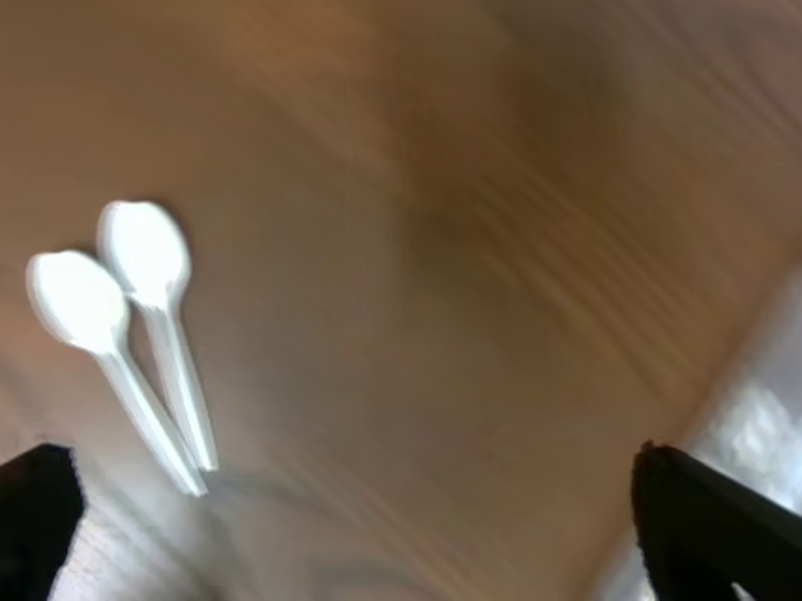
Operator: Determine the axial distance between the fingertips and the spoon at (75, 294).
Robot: 252 millimetres
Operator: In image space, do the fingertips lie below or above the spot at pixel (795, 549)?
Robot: Above
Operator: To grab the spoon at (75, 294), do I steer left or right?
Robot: Left
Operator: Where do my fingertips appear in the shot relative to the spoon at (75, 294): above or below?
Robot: Below
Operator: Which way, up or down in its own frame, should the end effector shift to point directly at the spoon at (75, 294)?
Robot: Down
